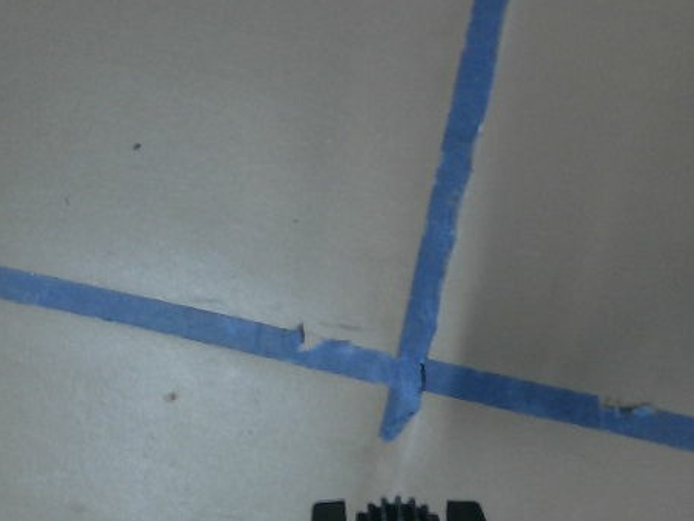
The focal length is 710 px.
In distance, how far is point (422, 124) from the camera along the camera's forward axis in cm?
20.2

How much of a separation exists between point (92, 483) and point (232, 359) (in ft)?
0.211

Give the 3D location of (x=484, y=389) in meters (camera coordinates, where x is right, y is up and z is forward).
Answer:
(0.041, -0.038, 0.209)

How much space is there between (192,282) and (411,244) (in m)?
0.067

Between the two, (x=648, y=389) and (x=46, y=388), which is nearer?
(x=648, y=389)

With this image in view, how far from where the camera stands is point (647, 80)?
19.4cm

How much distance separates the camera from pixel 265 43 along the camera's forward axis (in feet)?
0.672

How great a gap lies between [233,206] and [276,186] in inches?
0.56

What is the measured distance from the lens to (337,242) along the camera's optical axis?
0.209 metres

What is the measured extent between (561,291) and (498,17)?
7.8 cm

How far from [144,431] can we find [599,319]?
14.3 centimetres

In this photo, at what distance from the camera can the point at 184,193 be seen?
0.213m

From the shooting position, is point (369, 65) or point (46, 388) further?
point (46, 388)

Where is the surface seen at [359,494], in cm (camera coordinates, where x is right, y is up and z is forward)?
(0.4, -7.2, 21.8)

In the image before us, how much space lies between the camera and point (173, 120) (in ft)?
0.691

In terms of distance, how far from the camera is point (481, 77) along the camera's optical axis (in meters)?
0.199

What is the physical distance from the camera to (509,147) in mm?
200

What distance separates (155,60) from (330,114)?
5.4 centimetres

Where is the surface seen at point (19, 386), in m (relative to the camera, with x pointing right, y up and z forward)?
(-0.106, -0.041, 0.227)

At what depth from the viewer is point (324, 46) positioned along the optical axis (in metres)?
0.203

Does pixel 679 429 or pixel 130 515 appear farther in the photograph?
pixel 130 515
